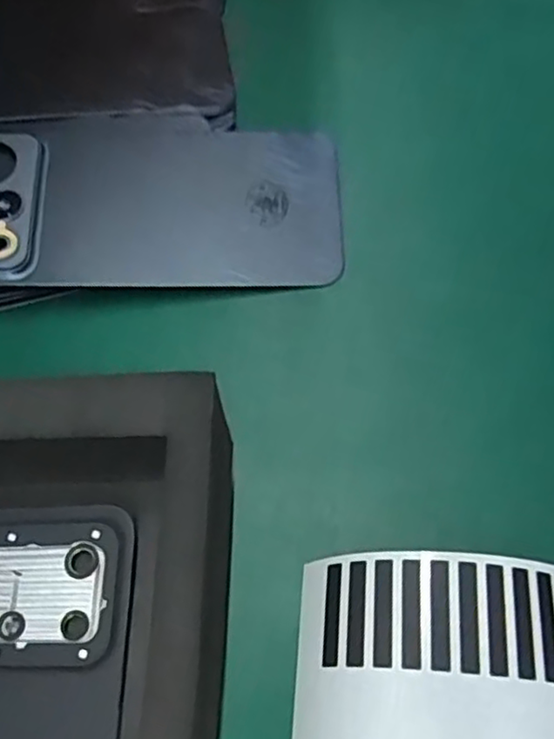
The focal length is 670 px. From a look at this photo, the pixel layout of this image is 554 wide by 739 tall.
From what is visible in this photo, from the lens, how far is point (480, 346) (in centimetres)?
24.5

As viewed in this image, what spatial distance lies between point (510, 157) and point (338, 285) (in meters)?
0.093

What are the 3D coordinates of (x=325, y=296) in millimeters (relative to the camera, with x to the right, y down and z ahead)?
(17, -24, 258)

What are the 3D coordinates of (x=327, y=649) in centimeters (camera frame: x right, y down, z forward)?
(1.5, 7.8, 17.5)

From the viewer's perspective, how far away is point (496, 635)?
17.0 centimetres

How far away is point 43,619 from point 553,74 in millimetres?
305

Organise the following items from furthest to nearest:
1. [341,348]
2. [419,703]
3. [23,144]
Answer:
[23,144], [341,348], [419,703]

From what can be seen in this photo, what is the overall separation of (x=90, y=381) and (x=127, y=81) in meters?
0.186

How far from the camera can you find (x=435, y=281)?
0.264m

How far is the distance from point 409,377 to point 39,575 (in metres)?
0.138

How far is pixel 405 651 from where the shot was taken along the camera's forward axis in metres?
0.168

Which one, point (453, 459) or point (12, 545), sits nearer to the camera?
point (12, 545)

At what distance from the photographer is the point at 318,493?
0.213m

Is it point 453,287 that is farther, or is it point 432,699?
point 453,287

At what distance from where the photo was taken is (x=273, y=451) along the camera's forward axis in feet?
0.726

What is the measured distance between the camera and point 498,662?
166 mm

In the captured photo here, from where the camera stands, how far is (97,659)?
6.14 inches

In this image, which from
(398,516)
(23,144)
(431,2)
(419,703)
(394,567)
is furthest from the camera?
(431,2)

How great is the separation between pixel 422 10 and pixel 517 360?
0.193 meters

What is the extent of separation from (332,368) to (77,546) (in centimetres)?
10.9

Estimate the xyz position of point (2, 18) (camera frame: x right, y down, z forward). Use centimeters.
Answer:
(-12.7, -15.4, 34.0)

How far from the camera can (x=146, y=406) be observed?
174 mm

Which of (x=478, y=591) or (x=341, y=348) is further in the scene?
(x=341, y=348)
